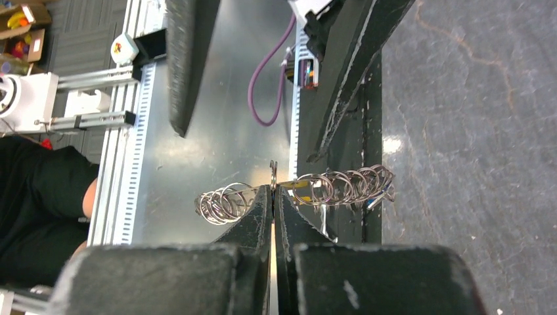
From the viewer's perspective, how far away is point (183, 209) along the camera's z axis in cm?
56.5

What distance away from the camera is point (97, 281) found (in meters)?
0.03

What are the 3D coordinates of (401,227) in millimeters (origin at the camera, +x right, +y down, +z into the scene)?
(192, 107, 435)

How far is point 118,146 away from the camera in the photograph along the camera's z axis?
0.65 metres

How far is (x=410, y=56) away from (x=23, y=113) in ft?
2.86

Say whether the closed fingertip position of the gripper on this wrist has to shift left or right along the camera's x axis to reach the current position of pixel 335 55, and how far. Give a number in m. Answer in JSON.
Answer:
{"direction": "right", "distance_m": 0.025}

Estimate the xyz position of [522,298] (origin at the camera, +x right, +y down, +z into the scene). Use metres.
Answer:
(0.326, 0.188, 0.374)

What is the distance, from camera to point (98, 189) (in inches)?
25.56

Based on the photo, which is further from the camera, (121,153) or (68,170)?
(68,170)

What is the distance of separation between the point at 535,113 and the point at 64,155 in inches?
40.82

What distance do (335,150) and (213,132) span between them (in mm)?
250

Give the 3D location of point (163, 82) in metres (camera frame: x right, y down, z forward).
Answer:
(-0.260, -0.173, 0.641)

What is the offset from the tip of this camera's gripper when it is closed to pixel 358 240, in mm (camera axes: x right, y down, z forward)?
(132, 114, 301)

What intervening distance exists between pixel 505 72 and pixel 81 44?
2.46 meters

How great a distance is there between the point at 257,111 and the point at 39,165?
2.126 feet

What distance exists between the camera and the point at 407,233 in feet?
1.41

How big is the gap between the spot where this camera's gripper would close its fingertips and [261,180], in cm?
35.6

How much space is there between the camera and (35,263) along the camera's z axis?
0.70 meters

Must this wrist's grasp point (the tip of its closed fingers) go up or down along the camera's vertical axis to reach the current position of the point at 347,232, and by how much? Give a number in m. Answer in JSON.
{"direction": "down", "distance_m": 0.103}

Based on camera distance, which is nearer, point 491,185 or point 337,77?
point 337,77

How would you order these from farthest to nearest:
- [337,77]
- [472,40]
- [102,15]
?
[102,15], [472,40], [337,77]

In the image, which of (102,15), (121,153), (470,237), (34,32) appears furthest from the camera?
(34,32)

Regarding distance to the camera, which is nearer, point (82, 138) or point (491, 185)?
point (491, 185)

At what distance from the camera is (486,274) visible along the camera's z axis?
1.281 feet

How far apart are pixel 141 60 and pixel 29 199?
48.4 cm

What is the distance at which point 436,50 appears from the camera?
465mm

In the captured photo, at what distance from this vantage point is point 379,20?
0.09 m
